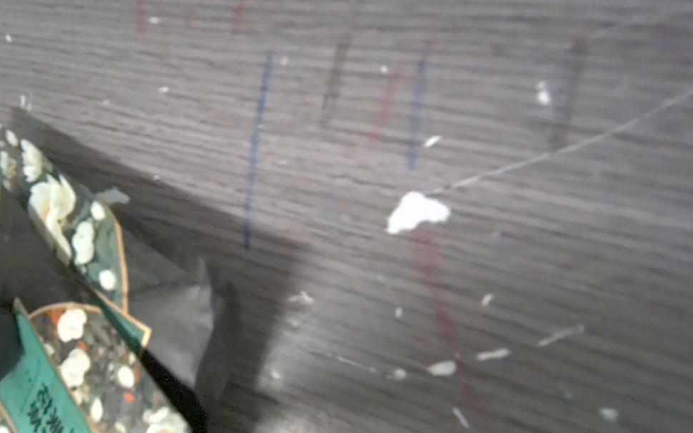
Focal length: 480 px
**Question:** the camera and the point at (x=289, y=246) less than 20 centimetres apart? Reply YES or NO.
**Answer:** YES

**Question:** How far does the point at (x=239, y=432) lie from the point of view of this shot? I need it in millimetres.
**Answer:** 103 millimetres

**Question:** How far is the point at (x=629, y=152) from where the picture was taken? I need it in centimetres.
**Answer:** 9.0 centimetres

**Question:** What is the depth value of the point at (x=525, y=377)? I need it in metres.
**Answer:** 0.092 metres

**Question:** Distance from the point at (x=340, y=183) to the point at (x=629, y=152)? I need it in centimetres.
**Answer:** 4.6 centimetres

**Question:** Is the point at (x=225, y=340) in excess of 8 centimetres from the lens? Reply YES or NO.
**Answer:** YES

